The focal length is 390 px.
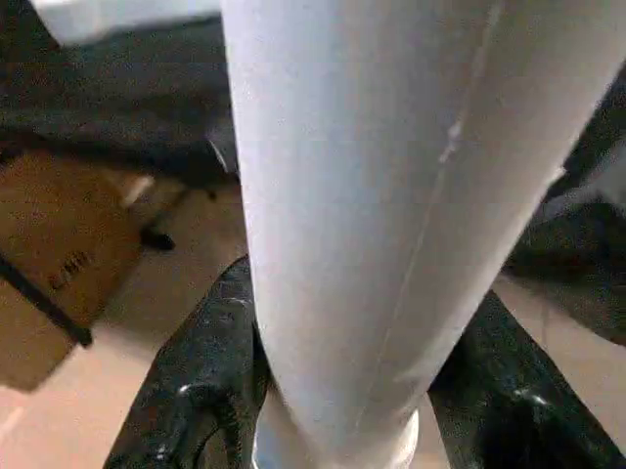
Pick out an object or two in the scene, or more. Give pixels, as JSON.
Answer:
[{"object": "cardboard box", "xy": [59, 264]}]

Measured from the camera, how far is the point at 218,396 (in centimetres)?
6.5

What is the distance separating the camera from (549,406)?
0.063m

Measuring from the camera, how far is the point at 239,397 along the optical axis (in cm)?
6.6

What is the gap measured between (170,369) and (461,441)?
58mm

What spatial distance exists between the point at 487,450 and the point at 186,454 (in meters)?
0.053

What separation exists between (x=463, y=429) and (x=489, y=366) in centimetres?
1.6

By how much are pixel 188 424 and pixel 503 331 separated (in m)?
0.060

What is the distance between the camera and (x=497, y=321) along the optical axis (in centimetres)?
7.7

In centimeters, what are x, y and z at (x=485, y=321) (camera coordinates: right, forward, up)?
(3.5, 7.7, -1.7)

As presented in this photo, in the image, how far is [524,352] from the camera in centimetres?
7.1

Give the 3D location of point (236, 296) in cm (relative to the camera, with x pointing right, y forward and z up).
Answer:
(-1.6, 8.3, -1.3)

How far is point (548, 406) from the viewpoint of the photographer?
63 millimetres

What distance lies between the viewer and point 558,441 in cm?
6.0

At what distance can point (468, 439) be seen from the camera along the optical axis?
0.247ft
